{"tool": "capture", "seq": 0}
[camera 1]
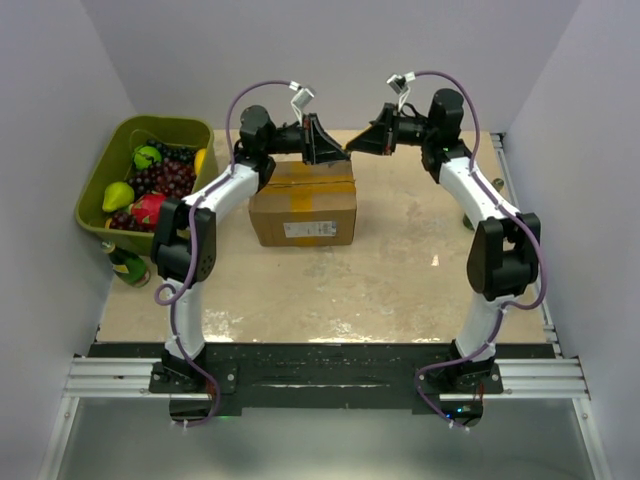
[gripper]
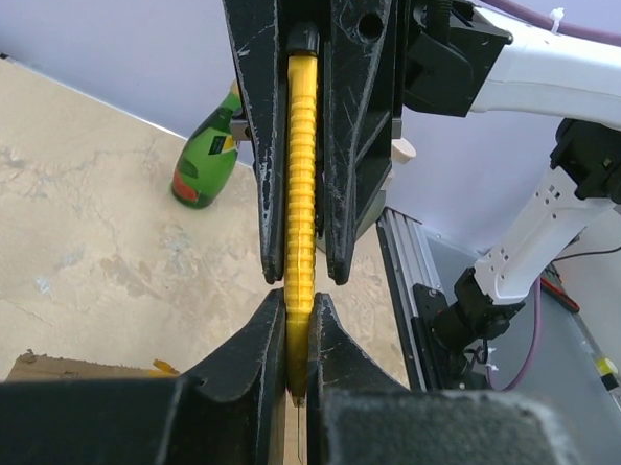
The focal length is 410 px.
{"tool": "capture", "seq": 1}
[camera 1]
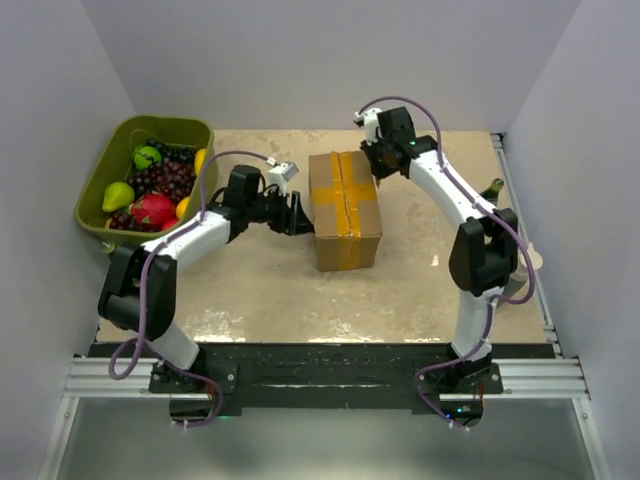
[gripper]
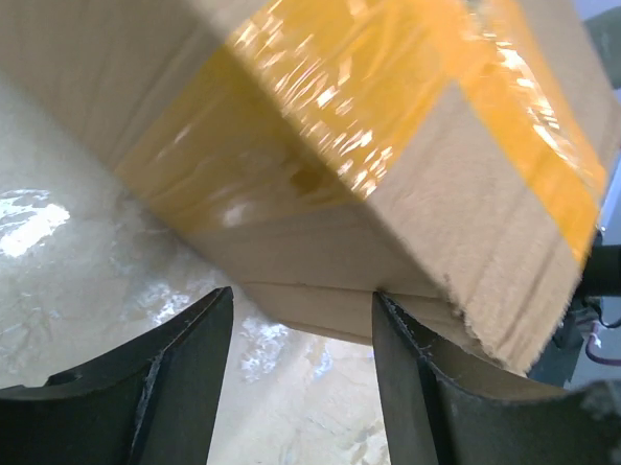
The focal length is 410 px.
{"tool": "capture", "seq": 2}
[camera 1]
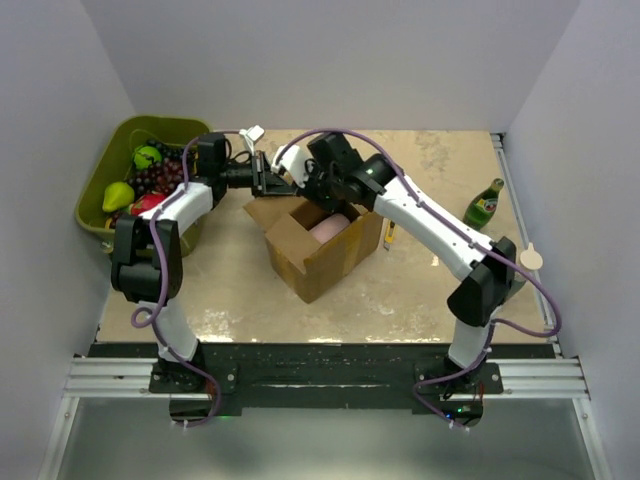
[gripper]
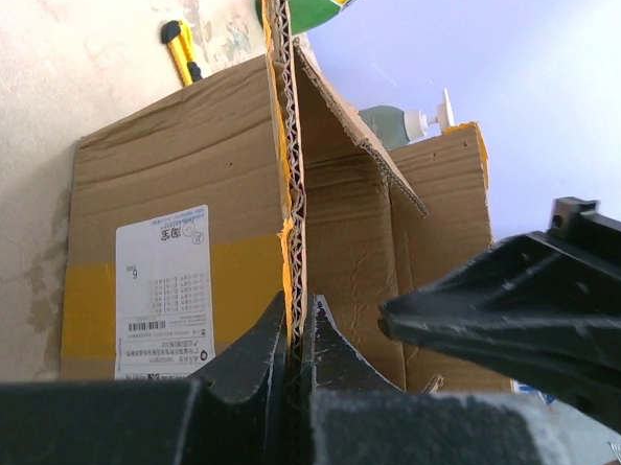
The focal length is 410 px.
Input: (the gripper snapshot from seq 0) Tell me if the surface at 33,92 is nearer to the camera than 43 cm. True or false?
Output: false
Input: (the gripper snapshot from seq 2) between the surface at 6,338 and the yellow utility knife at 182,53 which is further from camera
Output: the yellow utility knife at 182,53
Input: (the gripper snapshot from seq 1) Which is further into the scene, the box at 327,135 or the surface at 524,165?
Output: the surface at 524,165
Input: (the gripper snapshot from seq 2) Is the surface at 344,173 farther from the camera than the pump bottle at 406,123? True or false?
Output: false
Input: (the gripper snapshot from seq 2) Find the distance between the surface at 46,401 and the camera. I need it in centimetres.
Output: 3.2 cm
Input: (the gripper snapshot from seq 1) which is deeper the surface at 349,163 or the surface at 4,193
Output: the surface at 4,193
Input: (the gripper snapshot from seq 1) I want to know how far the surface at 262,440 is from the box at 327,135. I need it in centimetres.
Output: 23.7 cm
